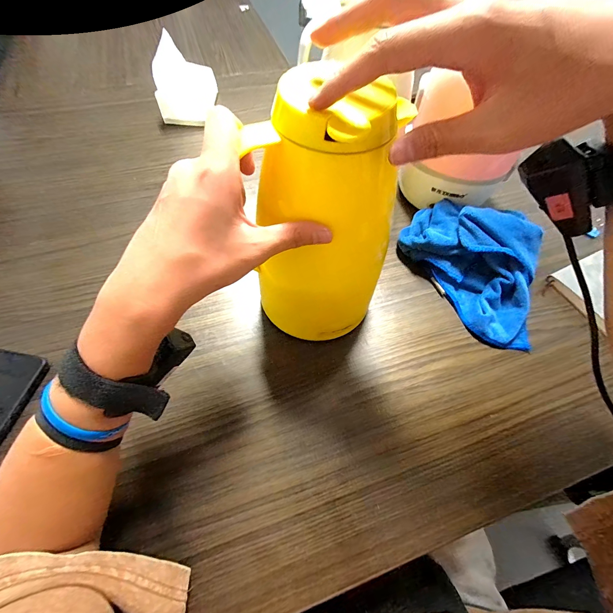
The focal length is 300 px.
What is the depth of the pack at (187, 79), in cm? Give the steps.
Edges: (164, 28), (165, 124)
Actual span ≈ 20.1 cm
Span in pixels = √((165 - 164)² + (124 - 28)²) = 96 px
Depth = focal length · actual span / span in pixels = 300 · 20.1 / 96 = 62.8 cm
